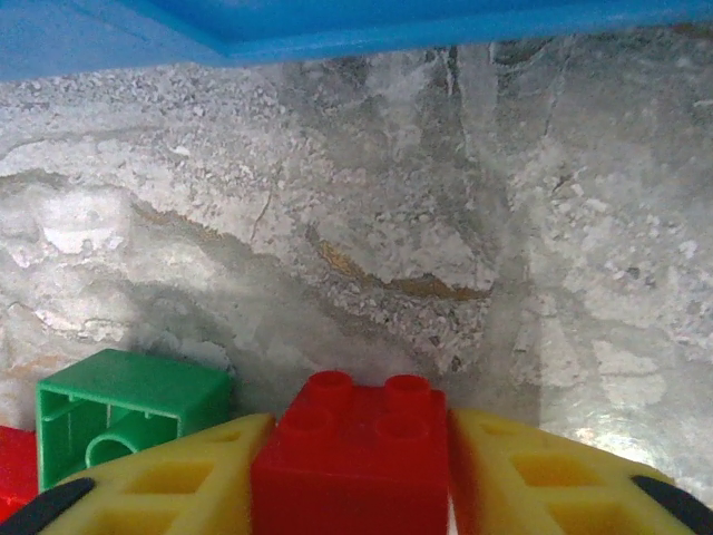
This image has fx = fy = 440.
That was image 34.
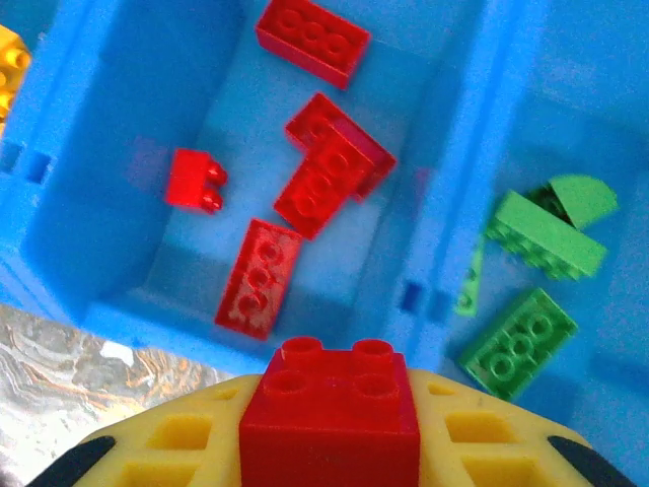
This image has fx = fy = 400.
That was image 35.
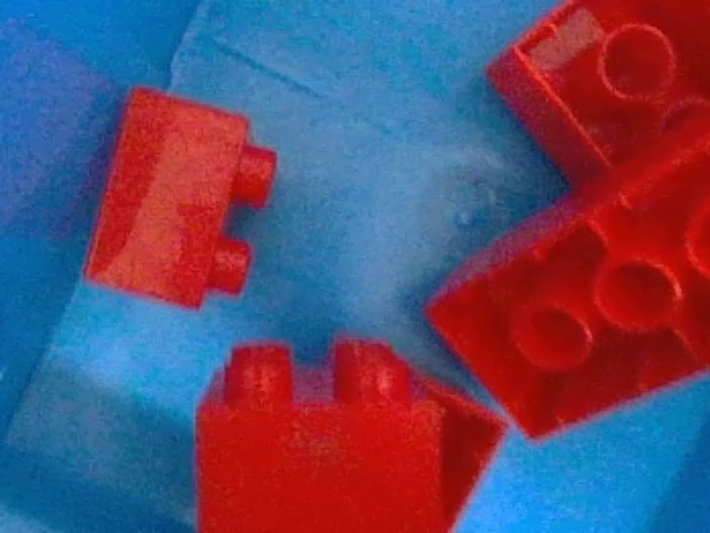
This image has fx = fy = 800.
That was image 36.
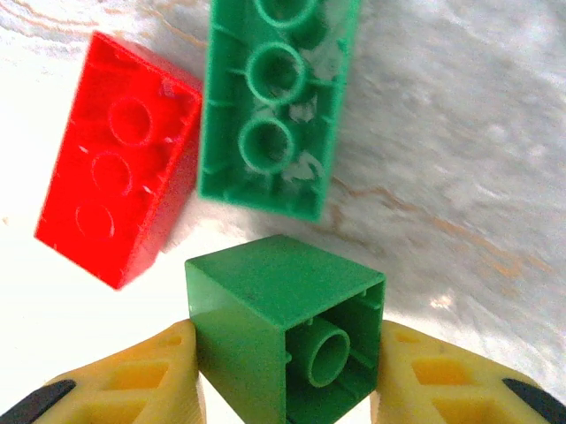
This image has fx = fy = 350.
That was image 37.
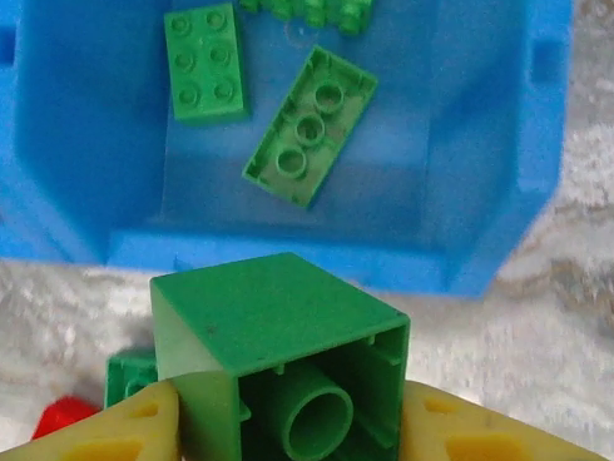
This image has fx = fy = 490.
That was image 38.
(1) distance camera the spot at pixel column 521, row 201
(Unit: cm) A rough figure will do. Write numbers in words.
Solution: Thirteen centimetres.
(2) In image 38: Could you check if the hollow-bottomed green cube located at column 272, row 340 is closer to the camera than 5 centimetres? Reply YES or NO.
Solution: NO.
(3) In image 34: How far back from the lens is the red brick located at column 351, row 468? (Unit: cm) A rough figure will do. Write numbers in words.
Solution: Seven centimetres.
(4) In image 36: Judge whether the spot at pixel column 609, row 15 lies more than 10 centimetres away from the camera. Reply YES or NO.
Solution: YES.
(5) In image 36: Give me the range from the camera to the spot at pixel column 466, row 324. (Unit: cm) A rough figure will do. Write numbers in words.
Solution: Fourteen centimetres.
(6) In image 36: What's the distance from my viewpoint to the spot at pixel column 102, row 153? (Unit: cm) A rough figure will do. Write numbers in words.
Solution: Thirteen centimetres.
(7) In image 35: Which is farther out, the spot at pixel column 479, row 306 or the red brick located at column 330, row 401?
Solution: The spot at pixel column 479, row 306.
